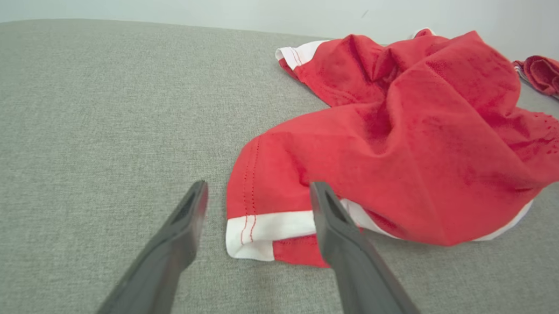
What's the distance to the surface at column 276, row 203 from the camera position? Estimated at 5.4in.
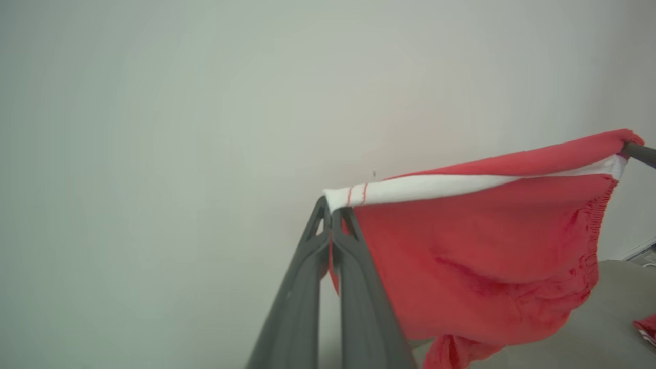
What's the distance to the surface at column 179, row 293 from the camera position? Estimated at 11.2in.
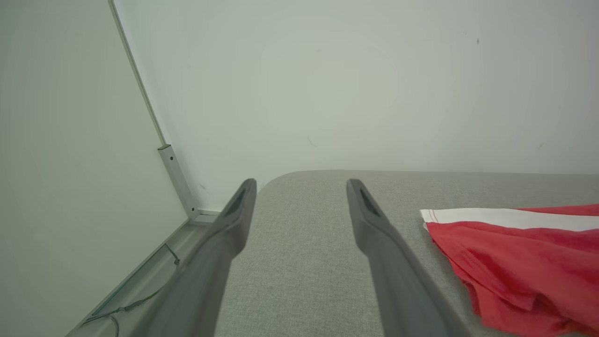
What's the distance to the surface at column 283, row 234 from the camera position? Estimated at 13.4in.
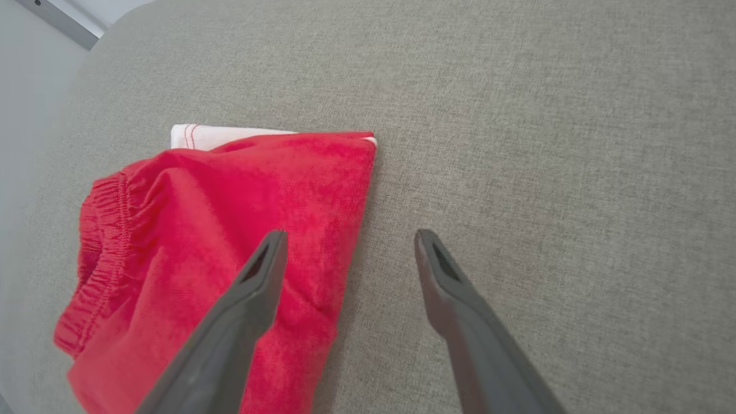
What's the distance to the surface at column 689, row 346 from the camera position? Estimated at 4.3in.
